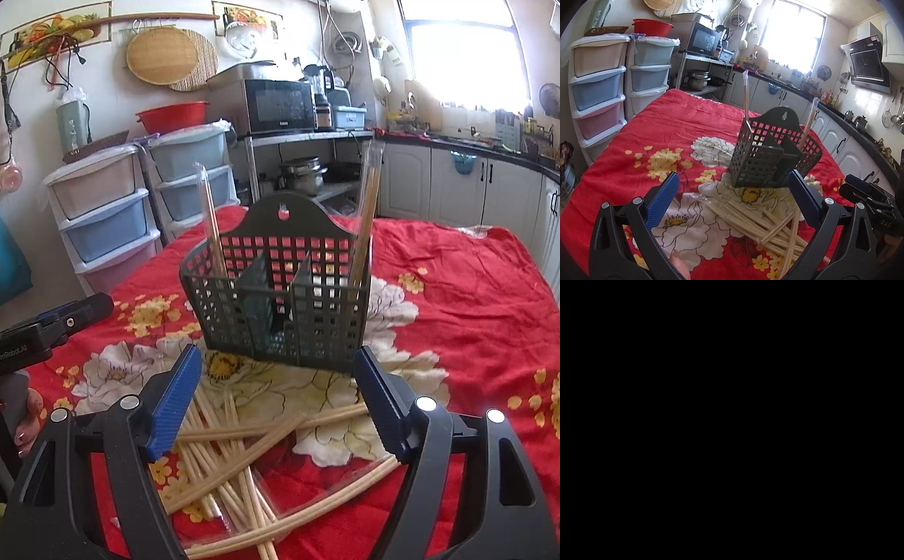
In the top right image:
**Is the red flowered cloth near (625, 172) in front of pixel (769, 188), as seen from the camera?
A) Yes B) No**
A) Yes

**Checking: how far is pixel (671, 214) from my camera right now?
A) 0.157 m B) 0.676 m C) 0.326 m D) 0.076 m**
A) 0.157 m

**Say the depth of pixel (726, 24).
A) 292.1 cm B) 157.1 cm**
B) 157.1 cm

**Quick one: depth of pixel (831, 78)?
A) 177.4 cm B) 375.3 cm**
A) 177.4 cm

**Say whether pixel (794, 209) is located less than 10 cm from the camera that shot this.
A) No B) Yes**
A) No

